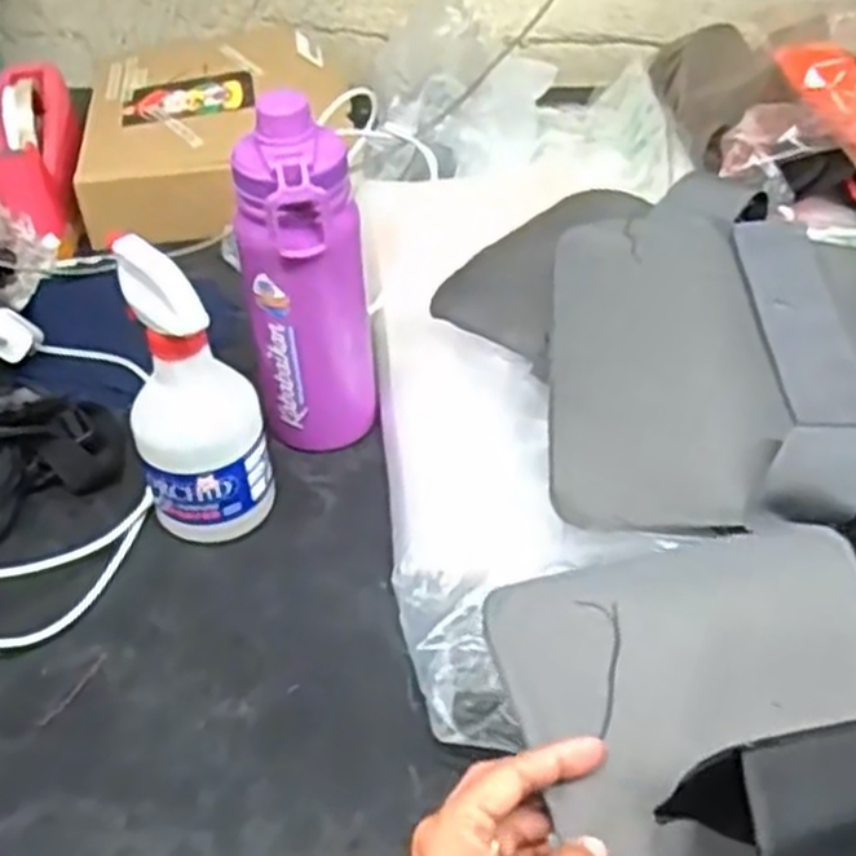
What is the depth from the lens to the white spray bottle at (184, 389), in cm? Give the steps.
Opposite edges: (135, 234), (198, 543)
True size parallel to the image plane: about 19.1 cm
Apparent size = sqrt((198 - 135)^2 + (543 - 234)^2) = 315 px
Focal length: about 1030 px
Depth = focal length * true size / apparent size = 1030 * 19.1 / 315 = 62.5 cm
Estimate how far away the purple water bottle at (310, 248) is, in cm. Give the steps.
Opposite edges: (283, 88), (320, 451)
True size parallel to the image plane: about 23.4 cm
Apparent size = sqrt((320 - 283)^2 + (451 - 88)^2) = 365 px
Depth = focal length * true size / apparent size = 1030 * 23.4 / 365 = 66.0 cm
